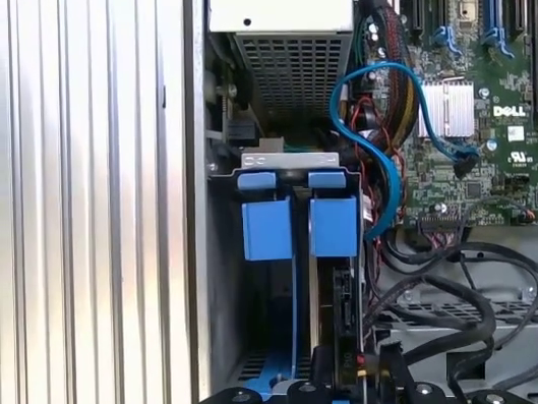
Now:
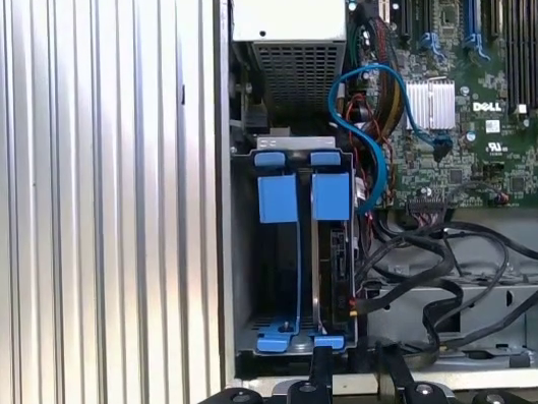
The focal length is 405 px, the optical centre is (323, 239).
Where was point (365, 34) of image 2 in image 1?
[372, 27]
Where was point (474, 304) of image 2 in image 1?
[502, 347]
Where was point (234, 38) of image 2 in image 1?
[211, 28]
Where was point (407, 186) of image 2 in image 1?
[418, 202]
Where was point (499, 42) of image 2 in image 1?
[524, 37]
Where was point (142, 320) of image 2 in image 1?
[117, 353]
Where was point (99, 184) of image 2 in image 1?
[67, 199]
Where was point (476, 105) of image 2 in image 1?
[497, 109]
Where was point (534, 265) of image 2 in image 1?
out of view
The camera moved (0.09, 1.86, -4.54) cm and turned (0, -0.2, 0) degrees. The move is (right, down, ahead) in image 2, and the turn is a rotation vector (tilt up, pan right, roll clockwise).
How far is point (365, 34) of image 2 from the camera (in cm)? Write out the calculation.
In image 1: (372, 27)
Lens distortion: small
With the camera's turn undone = (372, 27) rotated by (0, 0.2, 0) degrees = (373, 27)
Shift in x = 373 - 365 = 8 px, too small to triangulate
Estimated depth ≈ 34.4 cm
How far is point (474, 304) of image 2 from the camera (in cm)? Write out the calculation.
In image 1: (502, 347)
Lens distortion: small
With the camera's turn undone = (502, 347) rotated by (0, 0.2, 0) degrees = (504, 347)
Shift in y = 347 - 304 = 43 px
Pixels from centre = 347 - 239 = 108 px
Depth = (focal length · move down - pixels from centre · move ahead) / shift = (405 · 1.86 - 108 · (-4.54)) / 43 = (753.3 - (-490.32)) / 43 = 1243.62 / 43 = 28.9 cm
